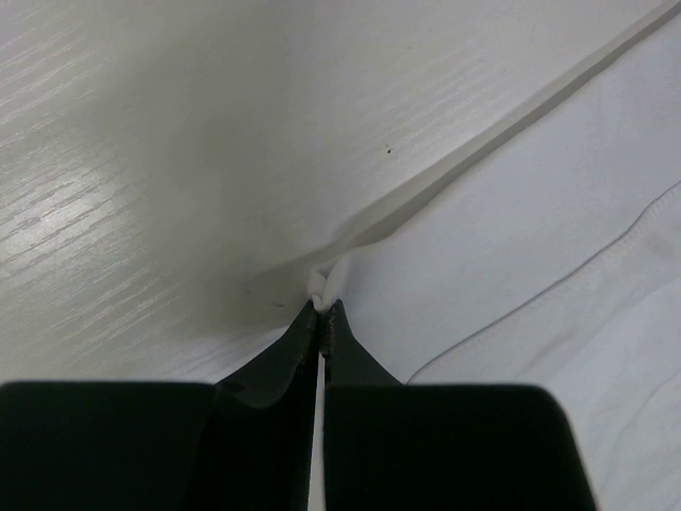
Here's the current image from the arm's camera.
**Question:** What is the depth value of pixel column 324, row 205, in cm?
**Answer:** 14.0 cm.

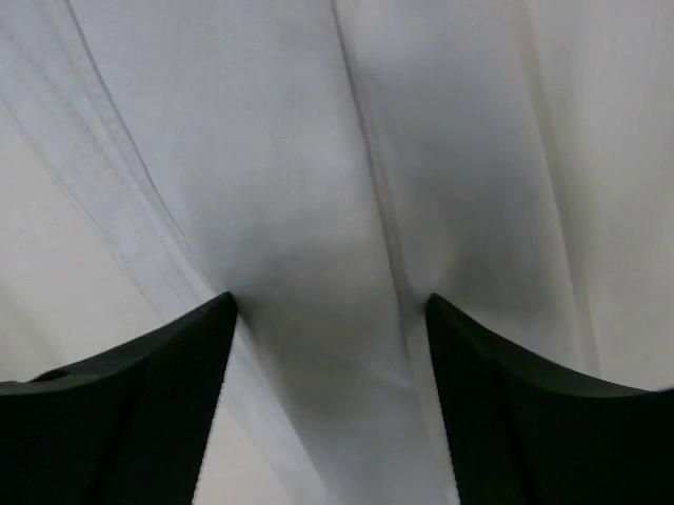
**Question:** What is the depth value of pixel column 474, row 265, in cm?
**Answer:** 13.3 cm.

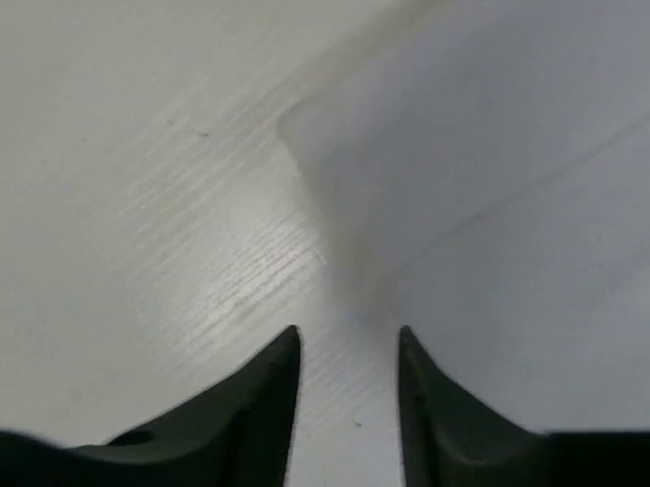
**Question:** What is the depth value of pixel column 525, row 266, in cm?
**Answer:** 19.5 cm.

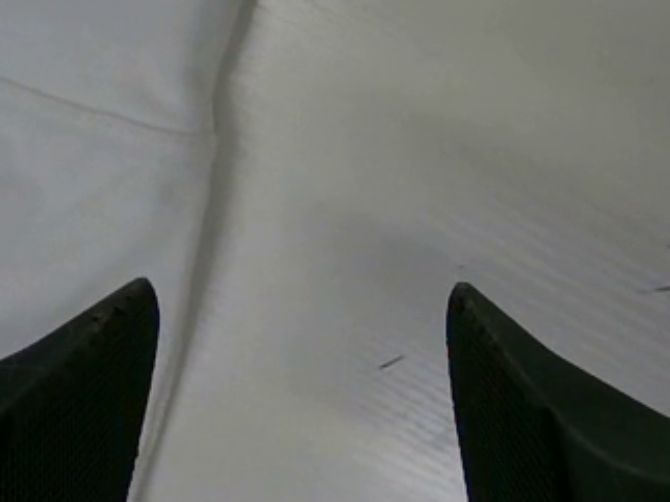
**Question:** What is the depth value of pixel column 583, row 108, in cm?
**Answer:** 20.9 cm.

